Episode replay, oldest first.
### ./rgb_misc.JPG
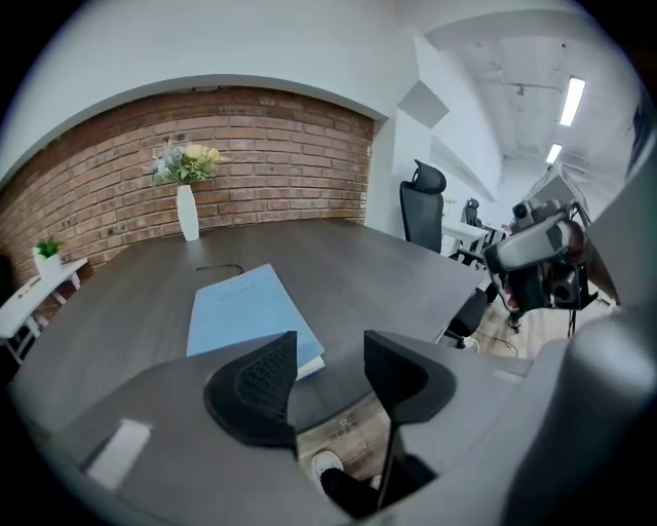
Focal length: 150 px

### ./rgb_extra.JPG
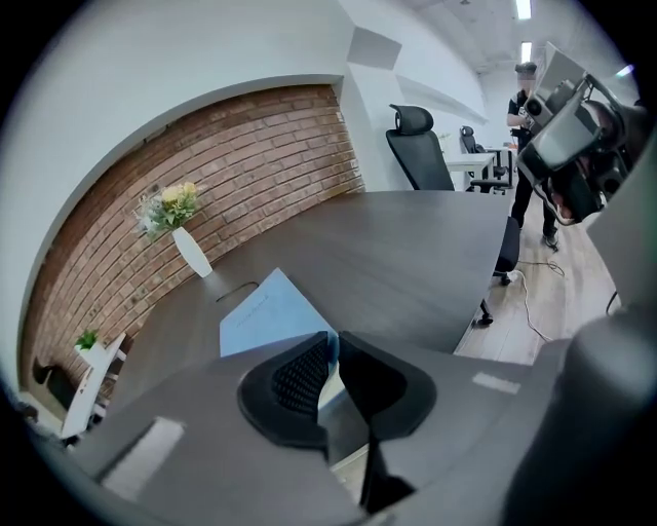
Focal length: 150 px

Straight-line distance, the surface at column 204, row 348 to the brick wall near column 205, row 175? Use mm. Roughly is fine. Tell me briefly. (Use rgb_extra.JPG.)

709 mm or so.

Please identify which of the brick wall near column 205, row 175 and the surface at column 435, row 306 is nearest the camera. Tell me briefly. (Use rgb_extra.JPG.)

The surface at column 435, row 306.

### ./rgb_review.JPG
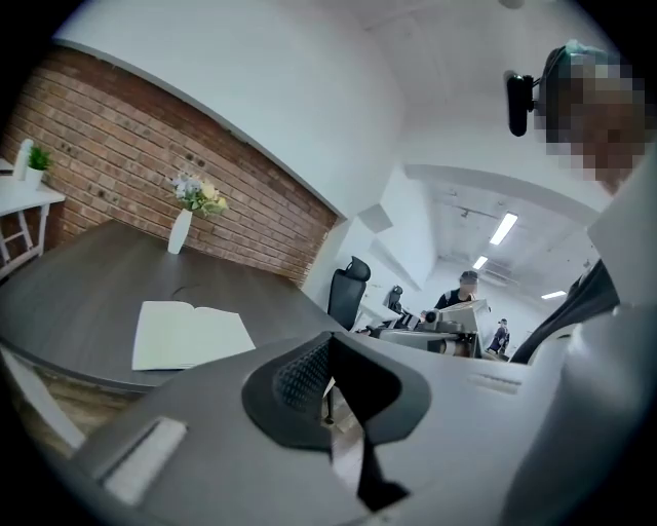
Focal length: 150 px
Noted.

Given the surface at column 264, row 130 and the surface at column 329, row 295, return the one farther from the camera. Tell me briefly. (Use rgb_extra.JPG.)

Farther: the surface at column 264, row 130

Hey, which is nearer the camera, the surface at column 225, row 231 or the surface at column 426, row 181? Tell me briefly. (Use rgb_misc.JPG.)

Going with the surface at column 225, row 231.

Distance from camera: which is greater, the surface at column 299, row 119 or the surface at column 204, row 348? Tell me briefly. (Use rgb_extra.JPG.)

It's the surface at column 299, row 119.

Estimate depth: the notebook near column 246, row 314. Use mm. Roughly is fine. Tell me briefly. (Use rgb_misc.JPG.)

It's 199 mm away.

